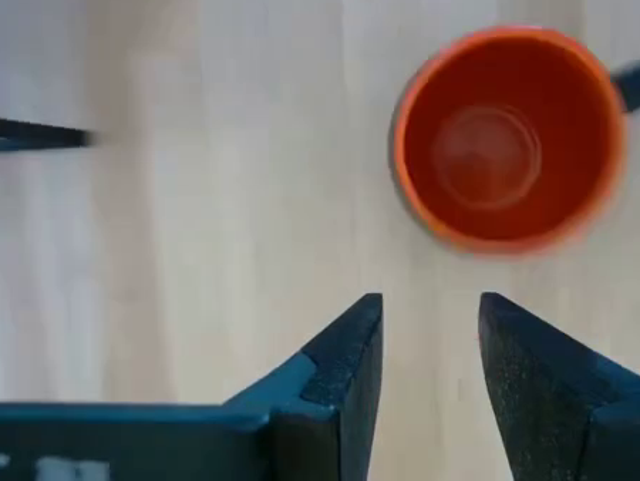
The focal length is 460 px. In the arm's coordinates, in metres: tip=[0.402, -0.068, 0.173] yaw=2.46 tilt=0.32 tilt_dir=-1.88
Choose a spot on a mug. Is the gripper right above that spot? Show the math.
Mug: pixel (511, 123)
Spot straight below the gripper: (438, 244)
Error right in the image ≈ 0.042 m
Error up in the image ≈ 0.073 m
Image right, in the arm's axes = (cos(yaw), sin(yaw)) = (cos(2.46), sin(2.46)) = (-0.777, 0.630)
Image up, in the arm's axes = (-sin(yaw), cos(yaw)) = (-0.630, -0.777)
Move = error right × image right + error up × image up = 0.042 × (-0.777, 0.630) + 0.073 × (-0.630, -0.777) = (-0.079, -0.030) m
Target = tip + move = (0.402, -0.068) + (-0.079, -0.030) = (0.323, -0.098) m
Length of the move = √((-0.079)² + (-0.030)²) = 0.085 m
Lined up (within 0.02 m)? 0.085 ≥ 0.02, so no
